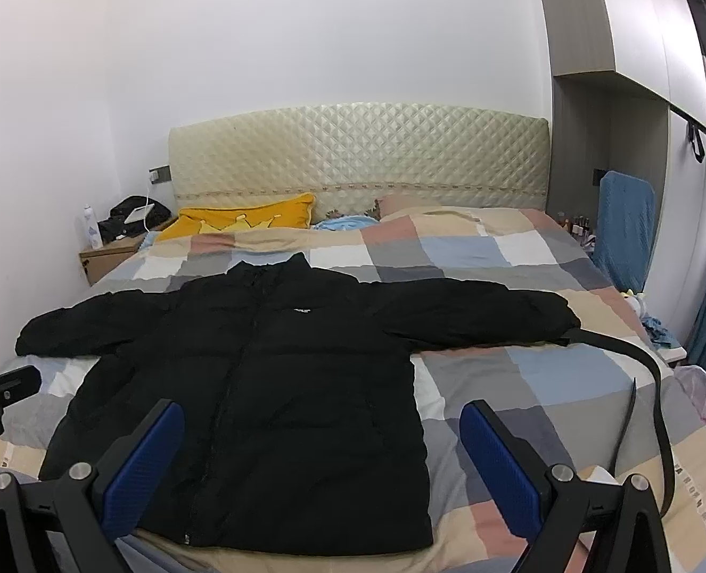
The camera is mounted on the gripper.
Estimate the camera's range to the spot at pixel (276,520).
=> About 284 mm
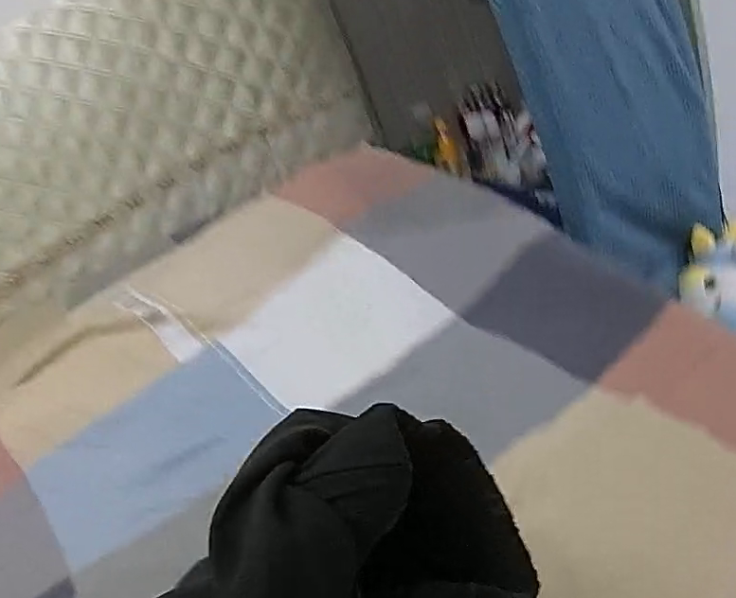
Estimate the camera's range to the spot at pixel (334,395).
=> About 543 mm
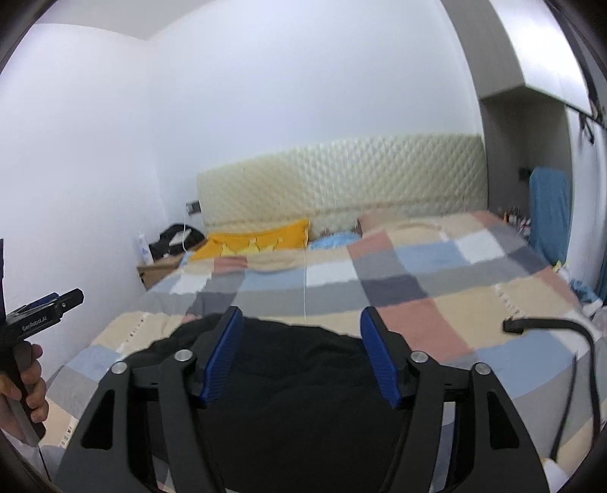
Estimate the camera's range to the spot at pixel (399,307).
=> About 604 mm
